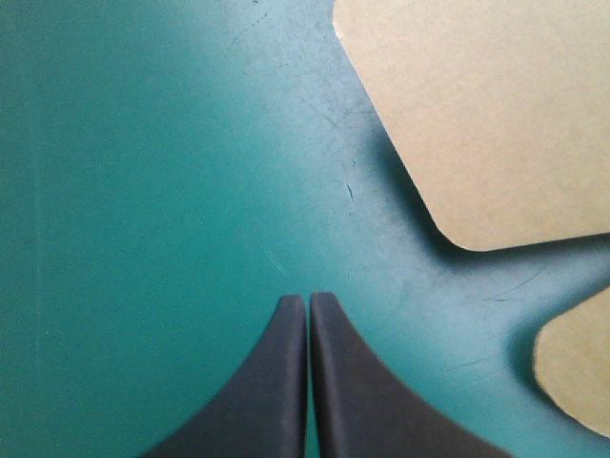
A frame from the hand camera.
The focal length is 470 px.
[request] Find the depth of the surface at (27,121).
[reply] 0.306 m
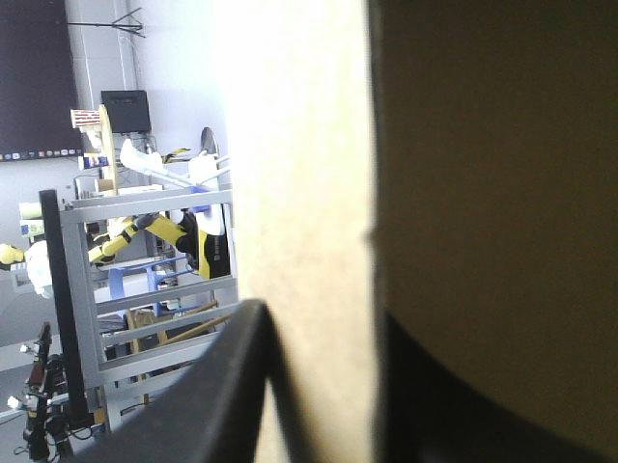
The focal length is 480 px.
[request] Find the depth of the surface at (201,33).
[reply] 3.027 m
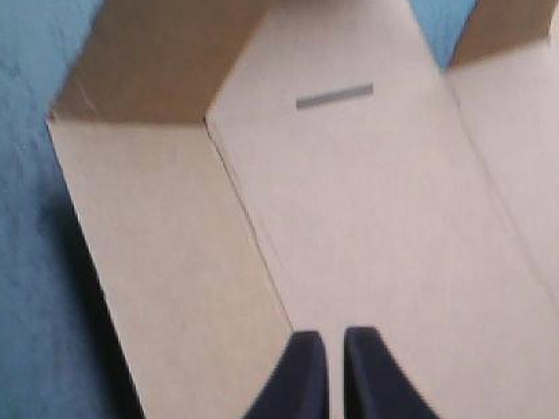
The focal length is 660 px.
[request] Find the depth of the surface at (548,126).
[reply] 0.482 m
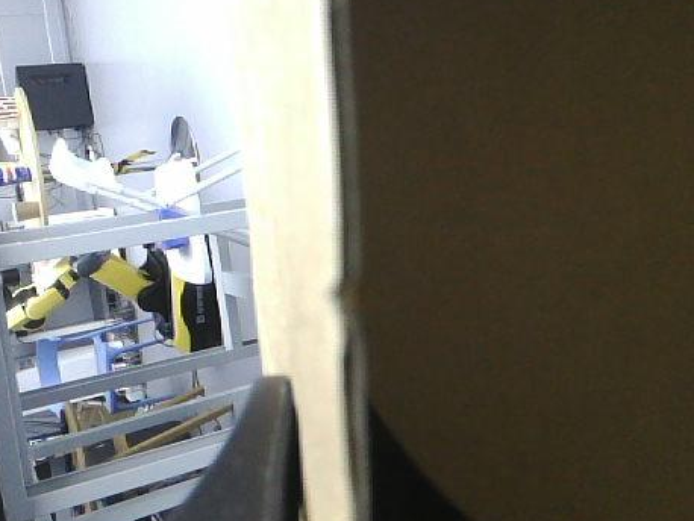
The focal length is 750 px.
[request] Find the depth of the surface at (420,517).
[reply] 0.078 m
